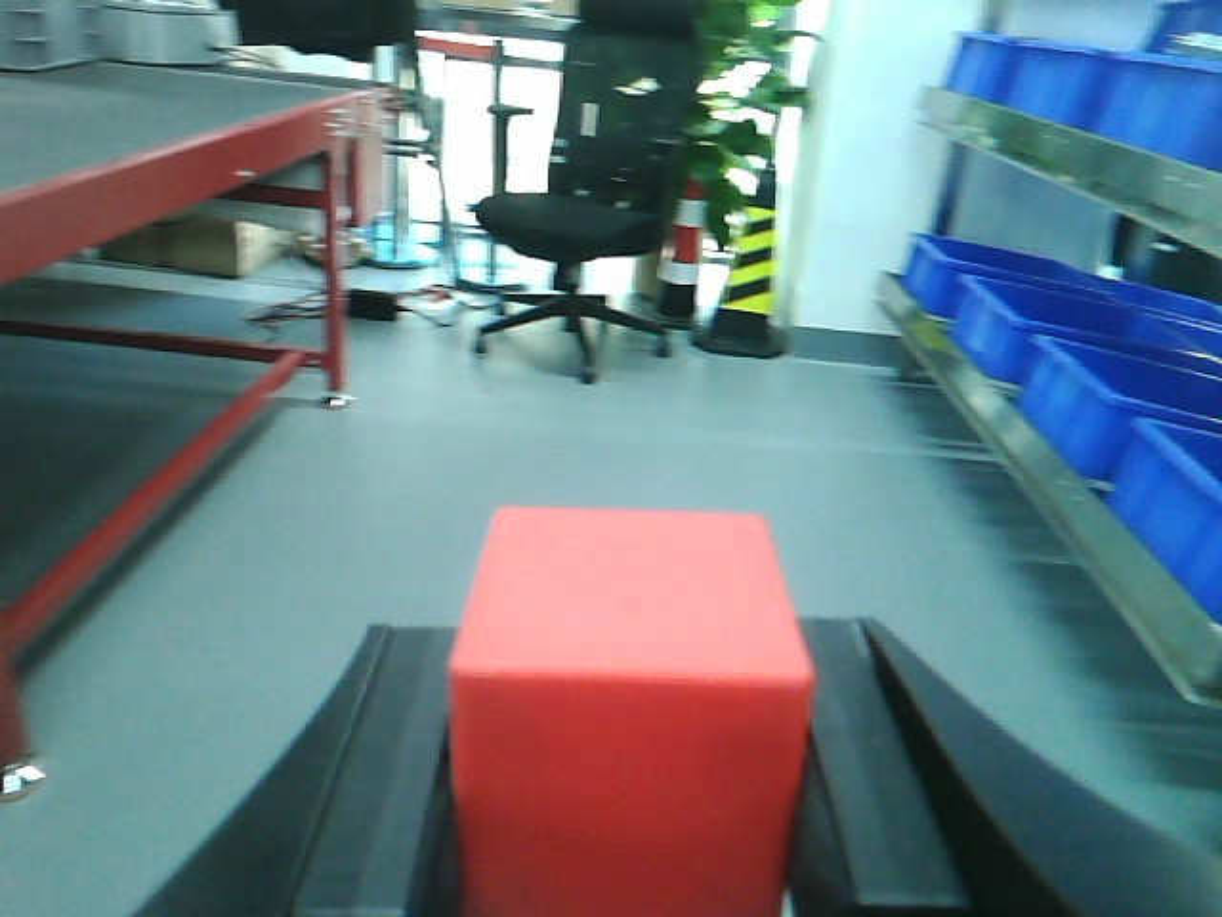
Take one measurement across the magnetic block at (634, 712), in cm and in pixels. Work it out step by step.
Real size: about 3.2 cm
Edge pixels: (451, 712), (808, 712)
Size in pixels = 808 - 451 = 357 px
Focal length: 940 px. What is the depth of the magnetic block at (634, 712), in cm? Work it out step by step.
Distance from the camera = focal length * real size / size in pixels = 940 * 3.2 / 357 = 8.4 cm
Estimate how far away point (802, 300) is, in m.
3.146
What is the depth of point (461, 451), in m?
2.379
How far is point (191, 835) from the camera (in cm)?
125.4
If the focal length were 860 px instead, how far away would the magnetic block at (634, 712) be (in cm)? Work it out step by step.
Distance from the camera = focal length * real size / size in pixels = 860 * 3.2 / 357 = 7.7 cm
